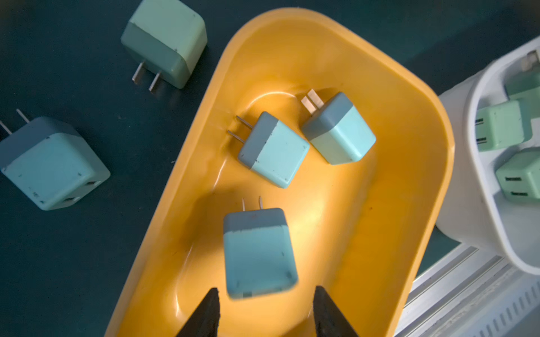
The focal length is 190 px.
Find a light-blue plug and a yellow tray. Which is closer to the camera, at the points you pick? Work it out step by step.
Light-blue plug: pixel (257, 250), depth ≈ 10.3 cm
Yellow tray: pixel (409, 146), depth ≈ 14.5 cm
Comparison: 10.3 < 14.5
Closer: light-blue plug
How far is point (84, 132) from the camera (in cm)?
14.4
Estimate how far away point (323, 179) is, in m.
0.175
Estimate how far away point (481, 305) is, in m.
0.208
